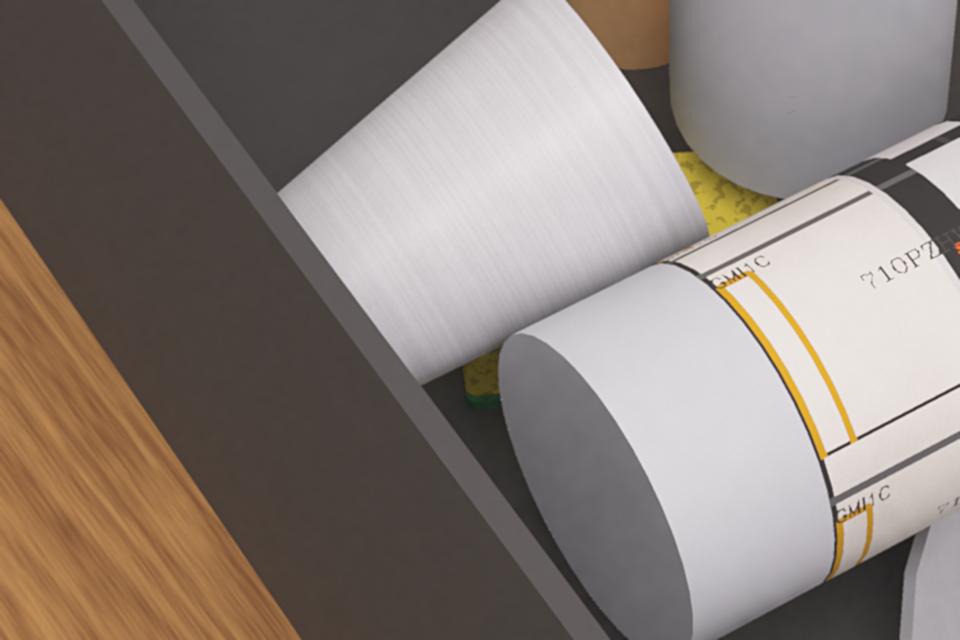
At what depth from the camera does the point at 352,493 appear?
0.831 m

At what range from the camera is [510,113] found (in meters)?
0.849

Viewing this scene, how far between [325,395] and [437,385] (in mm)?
165

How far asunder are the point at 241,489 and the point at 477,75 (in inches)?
5.37

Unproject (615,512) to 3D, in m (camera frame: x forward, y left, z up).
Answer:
(0.842, -0.032, -0.046)

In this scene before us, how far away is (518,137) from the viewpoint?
847 millimetres

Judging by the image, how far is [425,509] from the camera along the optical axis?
0.785 meters

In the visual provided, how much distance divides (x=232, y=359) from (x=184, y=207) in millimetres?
43

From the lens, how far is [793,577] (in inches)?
32.99

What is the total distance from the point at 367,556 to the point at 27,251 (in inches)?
8.37

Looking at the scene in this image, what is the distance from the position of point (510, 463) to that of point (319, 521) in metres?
0.108

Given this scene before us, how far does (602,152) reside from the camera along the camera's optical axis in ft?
2.776

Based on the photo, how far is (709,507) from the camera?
32.08 inches

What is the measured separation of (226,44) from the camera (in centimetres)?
105.7

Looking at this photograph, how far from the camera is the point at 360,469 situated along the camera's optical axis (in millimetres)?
816

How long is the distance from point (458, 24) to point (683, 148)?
82 mm

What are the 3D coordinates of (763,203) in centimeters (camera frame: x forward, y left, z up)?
(97.3, -7.8, 3.2)

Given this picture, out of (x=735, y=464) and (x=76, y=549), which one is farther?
(x=76, y=549)

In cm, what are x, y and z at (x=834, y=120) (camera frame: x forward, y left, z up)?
(91.8, -9.2, 5.2)

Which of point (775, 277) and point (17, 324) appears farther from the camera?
point (17, 324)

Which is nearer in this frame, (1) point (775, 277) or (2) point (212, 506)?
(1) point (775, 277)
